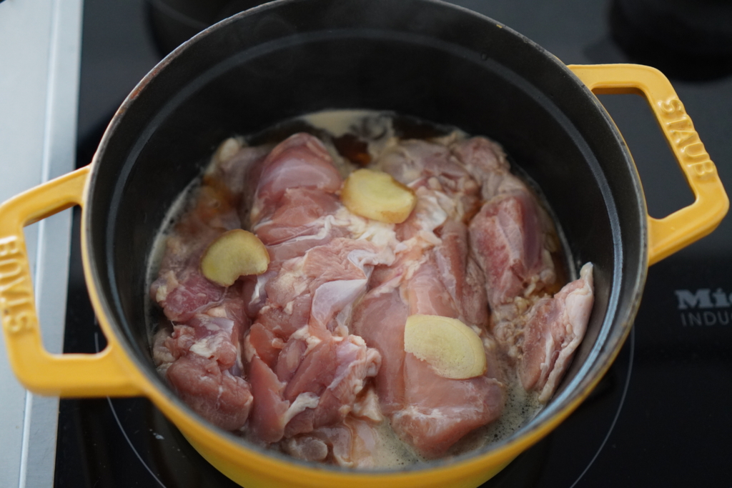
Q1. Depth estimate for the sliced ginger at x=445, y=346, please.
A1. Estimated at 31.9 centimeters.

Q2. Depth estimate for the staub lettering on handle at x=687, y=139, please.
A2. Estimated at 30.0 centimeters.

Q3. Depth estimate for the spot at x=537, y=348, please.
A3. Estimated at 33.1 centimeters.

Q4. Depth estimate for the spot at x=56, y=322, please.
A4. Estimated at 33.5 centimeters.

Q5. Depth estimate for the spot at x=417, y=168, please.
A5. Estimated at 38.4 centimeters.

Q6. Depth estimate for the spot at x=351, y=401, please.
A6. Estimated at 31.6 centimeters.

